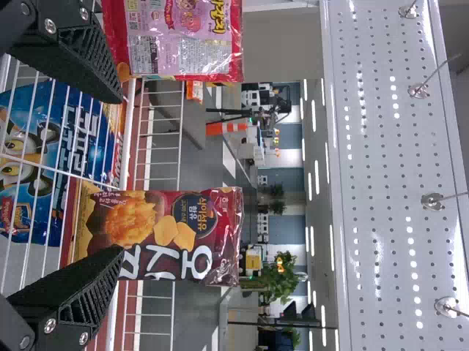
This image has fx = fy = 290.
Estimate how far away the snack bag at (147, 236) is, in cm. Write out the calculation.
Physical size ≈ 22.2 cm
Edges: (80, 236), (239, 236)
Size in pixels = 239 − 80 = 159 px
Depth = focal length × physical size / size in pixels = 290 × 22.2 / 159 = 40.5 cm
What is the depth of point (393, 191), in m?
0.429
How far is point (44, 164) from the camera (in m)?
0.430
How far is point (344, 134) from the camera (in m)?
0.451
